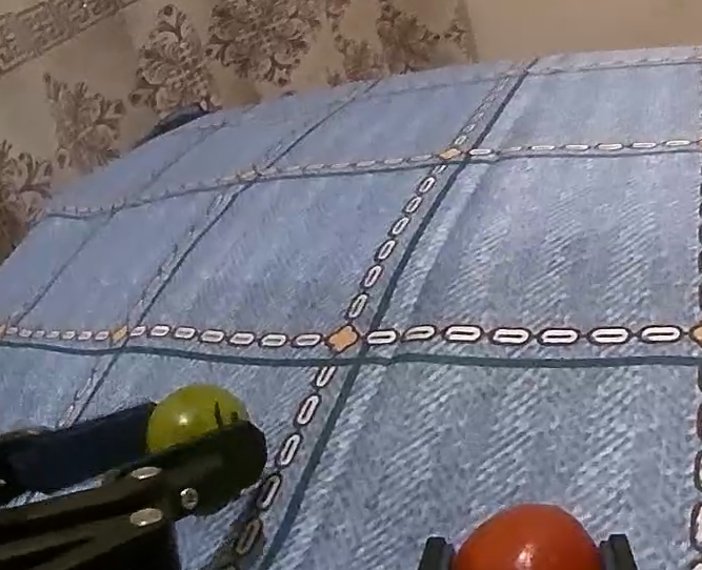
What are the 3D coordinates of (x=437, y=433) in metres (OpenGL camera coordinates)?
(0.025, -0.043, -0.185)

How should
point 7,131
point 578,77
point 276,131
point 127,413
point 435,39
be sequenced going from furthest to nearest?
point 435,39
point 7,131
point 276,131
point 578,77
point 127,413

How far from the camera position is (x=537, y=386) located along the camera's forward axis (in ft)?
0.603

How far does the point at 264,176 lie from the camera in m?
0.375

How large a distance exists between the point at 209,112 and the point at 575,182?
1.485 feet

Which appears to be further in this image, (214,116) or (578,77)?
(214,116)

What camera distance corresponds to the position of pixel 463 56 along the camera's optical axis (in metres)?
1.066

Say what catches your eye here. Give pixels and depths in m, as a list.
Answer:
- patterned curtain (37, 13): 0.544 m

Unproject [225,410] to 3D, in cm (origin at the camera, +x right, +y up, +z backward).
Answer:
(-4.0, -3.7, -19.7)

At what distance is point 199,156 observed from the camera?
0.464m

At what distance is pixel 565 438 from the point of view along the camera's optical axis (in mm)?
165

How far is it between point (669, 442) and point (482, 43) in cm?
103.0

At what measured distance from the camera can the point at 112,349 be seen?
0.295 meters

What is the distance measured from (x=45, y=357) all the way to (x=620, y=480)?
0.290 m

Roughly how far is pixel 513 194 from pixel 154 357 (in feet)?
0.553

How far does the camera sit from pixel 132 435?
0.668 feet

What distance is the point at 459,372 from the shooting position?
0.200m

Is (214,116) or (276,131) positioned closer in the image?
(276,131)
